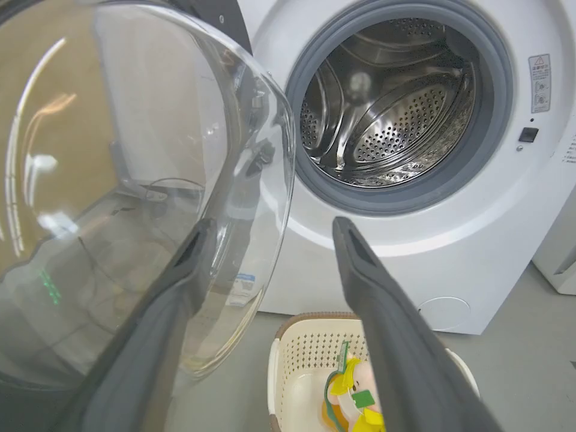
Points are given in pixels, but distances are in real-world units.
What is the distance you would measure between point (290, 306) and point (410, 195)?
359 millimetres

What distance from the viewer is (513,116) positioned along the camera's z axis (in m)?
0.429

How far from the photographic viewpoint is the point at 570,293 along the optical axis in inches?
31.73

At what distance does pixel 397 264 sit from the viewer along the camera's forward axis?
0.577 m

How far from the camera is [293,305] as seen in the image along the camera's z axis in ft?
2.213

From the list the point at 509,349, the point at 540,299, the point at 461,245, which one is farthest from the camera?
the point at 540,299

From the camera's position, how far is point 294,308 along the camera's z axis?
2.225 feet

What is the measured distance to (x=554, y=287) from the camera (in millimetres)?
824

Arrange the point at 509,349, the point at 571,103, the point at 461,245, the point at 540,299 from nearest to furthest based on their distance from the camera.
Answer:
the point at 571,103 < the point at 461,245 < the point at 509,349 < the point at 540,299

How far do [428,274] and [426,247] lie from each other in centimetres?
6.6

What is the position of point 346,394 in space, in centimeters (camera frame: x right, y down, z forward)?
(9.1, 28.0, 46.4)

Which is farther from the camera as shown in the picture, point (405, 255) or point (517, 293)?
point (517, 293)

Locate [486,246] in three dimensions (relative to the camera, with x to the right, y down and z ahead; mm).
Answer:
(360, 56, 536)

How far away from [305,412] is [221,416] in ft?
0.510

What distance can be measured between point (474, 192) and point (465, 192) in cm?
1.6

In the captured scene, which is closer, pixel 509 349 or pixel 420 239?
pixel 420 239

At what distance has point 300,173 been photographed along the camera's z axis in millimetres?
500

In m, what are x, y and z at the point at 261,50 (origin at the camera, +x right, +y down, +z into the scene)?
(-0.039, -0.240, 0.413)

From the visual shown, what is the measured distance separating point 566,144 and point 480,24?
0.736 ft

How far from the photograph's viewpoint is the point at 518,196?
1.578 ft

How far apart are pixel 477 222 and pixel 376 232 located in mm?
175

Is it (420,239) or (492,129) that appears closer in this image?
(492,129)

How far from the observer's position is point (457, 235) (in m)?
0.537
